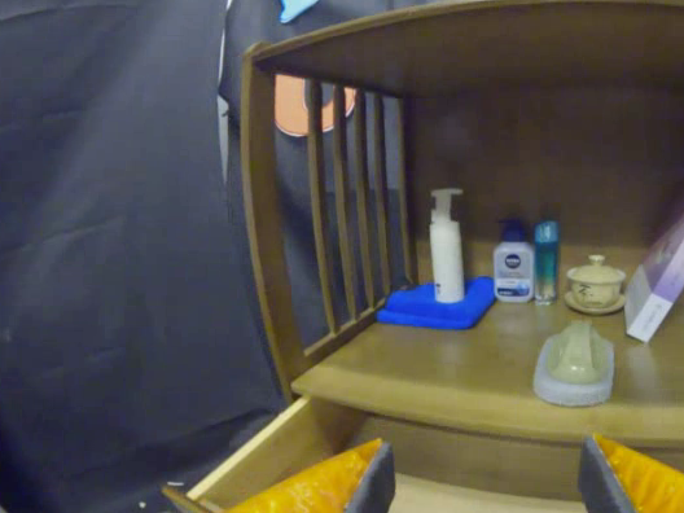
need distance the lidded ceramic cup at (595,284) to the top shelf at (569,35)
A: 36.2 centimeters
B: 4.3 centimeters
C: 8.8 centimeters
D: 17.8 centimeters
A
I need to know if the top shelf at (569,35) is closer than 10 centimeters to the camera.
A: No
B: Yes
A
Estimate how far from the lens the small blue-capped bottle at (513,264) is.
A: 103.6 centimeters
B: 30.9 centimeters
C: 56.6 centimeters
C
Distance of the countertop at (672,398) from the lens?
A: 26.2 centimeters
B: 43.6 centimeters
A
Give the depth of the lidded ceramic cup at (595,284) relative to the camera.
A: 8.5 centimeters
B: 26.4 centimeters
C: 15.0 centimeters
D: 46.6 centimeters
D
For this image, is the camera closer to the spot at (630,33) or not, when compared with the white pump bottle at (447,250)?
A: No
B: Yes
B
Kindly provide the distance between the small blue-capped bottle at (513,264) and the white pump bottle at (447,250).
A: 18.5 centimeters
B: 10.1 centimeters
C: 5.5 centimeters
B
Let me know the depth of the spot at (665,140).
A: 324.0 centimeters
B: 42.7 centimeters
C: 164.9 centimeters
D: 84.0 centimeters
B
